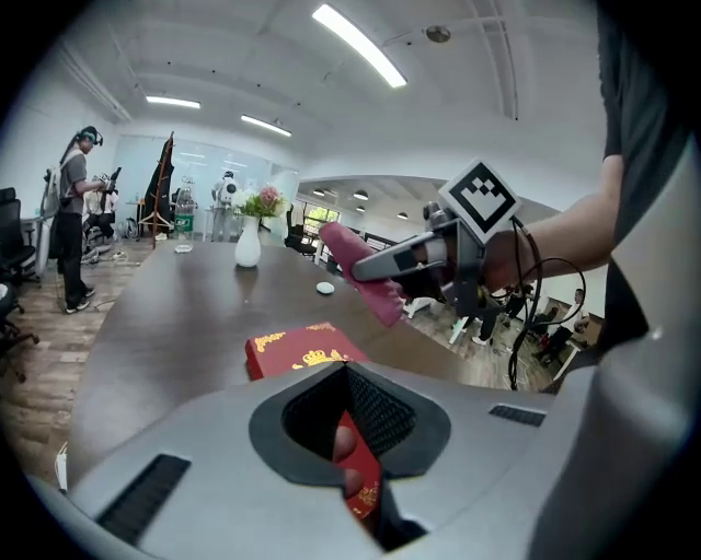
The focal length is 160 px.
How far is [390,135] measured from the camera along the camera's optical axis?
8.110ft

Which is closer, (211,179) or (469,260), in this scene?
(469,260)

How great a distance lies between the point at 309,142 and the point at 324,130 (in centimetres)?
87.8

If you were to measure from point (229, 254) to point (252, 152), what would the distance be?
472.9 centimetres

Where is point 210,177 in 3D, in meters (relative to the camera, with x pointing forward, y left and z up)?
(3.027, 3.366, 2.538)

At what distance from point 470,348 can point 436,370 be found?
2.583 meters

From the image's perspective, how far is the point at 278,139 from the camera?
12.056ft

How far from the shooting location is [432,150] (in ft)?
6.699

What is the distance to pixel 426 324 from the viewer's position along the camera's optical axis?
251.6 cm

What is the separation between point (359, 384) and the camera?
3.46 inches

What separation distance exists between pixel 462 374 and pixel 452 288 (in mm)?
357

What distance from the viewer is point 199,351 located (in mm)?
218

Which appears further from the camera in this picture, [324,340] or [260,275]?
[260,275]

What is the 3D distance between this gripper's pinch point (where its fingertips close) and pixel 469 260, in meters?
0.132

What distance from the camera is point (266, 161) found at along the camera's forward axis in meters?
3.783

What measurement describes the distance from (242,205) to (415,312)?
2.942 meters

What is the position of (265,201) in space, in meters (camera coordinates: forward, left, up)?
(0.522, 0.286, 0.276)

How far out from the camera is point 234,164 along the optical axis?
3294mm

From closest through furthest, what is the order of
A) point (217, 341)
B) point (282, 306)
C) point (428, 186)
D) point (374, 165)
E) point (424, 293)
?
point (424, 293)
point (217, 341)
point (282, 306)
point (374, 165)
point (428, 186)

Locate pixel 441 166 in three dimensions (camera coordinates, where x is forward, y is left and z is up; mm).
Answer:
(1997, -1438, 1700)

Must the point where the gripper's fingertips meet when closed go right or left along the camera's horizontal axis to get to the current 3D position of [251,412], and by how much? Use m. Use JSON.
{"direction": "left", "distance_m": 0.045}

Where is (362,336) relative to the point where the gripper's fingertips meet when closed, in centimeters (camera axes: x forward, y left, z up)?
(30.5, -3.3, -9.5)

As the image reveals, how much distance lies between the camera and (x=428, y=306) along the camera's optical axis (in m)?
3.190

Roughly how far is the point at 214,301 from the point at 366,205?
525.1cm

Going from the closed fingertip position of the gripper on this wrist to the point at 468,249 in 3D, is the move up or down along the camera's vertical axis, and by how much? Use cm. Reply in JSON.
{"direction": "up", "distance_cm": 8.1}

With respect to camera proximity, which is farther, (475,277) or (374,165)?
(374,165)

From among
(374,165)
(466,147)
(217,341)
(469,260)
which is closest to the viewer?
(469,260)
